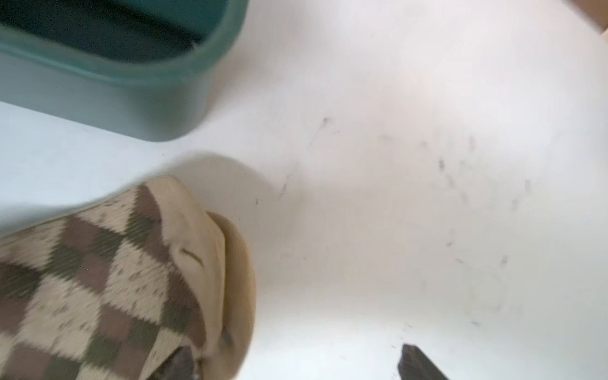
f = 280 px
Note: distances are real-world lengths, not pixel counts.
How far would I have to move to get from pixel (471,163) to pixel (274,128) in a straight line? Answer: 16.4cm
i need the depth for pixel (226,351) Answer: 13.4cm
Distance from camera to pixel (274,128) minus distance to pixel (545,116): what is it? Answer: -10.9cm
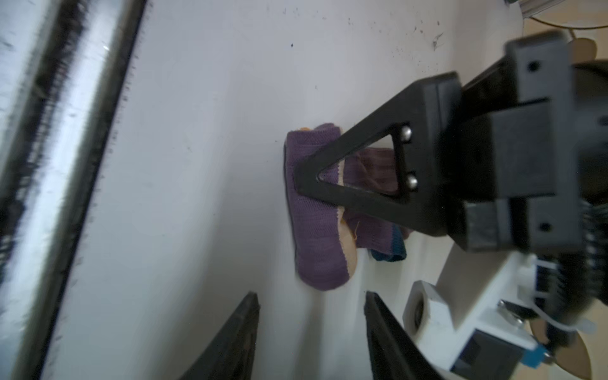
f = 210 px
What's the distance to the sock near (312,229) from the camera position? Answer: 13.2cm
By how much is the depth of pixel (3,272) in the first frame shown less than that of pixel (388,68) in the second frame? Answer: 10.0cm
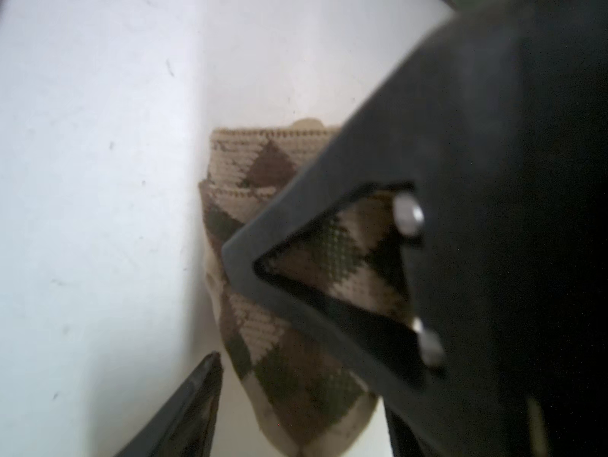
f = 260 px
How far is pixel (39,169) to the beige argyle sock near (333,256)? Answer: 8.1cm
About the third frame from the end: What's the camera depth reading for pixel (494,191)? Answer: 23.6cm
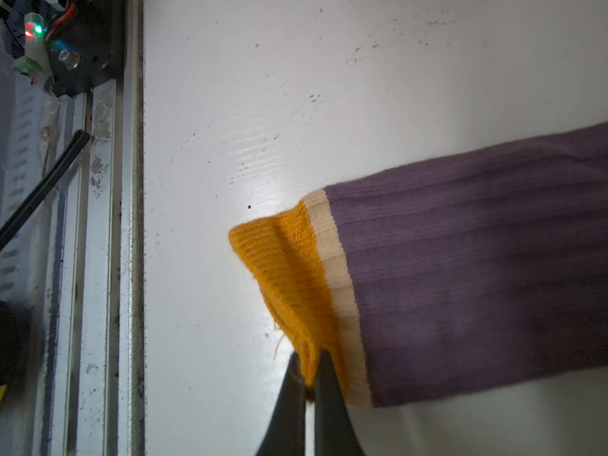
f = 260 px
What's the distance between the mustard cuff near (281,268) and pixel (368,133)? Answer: 7.7cm
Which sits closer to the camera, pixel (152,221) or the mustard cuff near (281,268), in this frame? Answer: the mustard cuff near (281,268)
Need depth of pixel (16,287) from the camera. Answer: 18.0cm
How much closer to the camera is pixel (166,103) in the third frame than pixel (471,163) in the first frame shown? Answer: 14.7cm
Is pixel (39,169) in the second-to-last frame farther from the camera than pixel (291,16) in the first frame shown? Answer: nope
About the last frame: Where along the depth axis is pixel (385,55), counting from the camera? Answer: 13.5cm
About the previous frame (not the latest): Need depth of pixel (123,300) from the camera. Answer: 8.4cm
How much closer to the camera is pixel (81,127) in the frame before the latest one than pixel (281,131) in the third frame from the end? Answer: 6.9cm
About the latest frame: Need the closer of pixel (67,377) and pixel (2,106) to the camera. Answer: pixel (67,377)
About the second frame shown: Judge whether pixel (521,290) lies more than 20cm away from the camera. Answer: nope
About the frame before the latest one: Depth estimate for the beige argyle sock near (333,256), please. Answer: 6.5cm
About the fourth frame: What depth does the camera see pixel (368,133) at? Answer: 13.0cm
